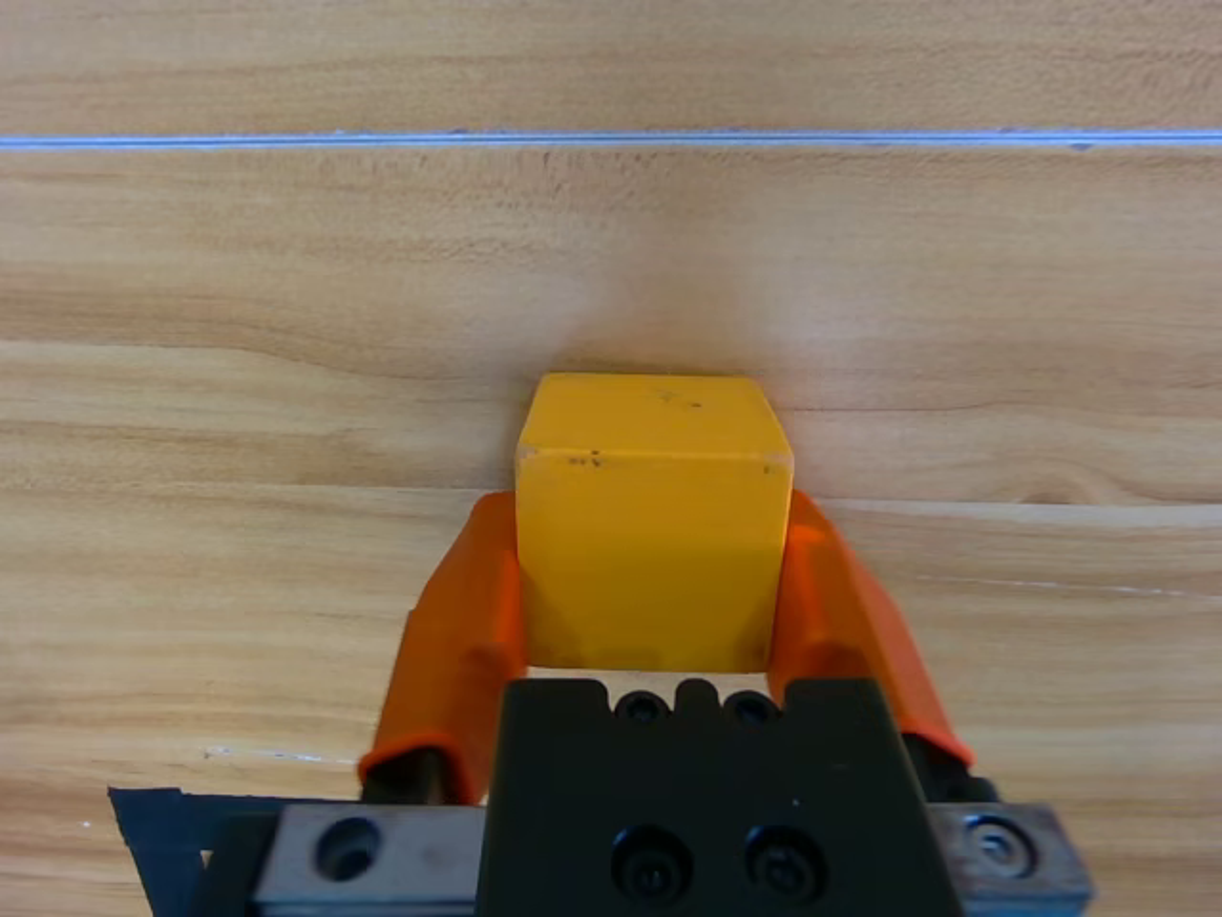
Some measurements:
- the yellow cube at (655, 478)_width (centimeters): 4.0
